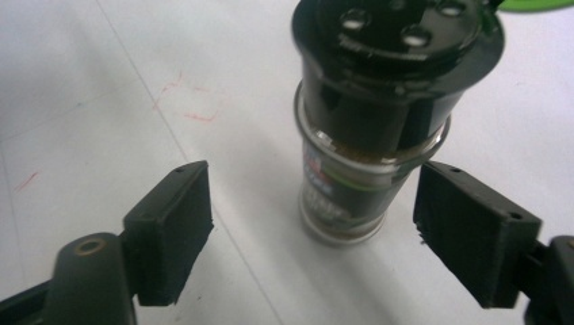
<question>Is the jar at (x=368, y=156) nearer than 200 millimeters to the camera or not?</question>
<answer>yes</answer>
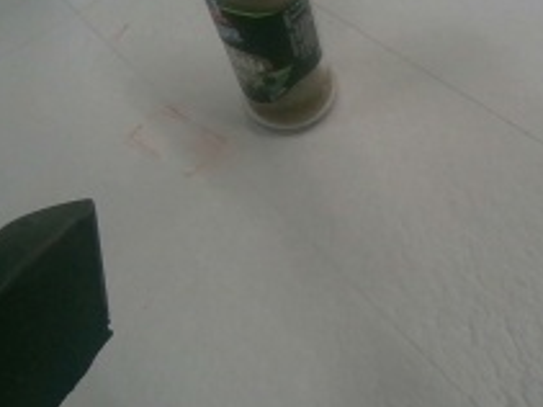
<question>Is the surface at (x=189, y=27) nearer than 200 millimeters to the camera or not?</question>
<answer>no</answer>
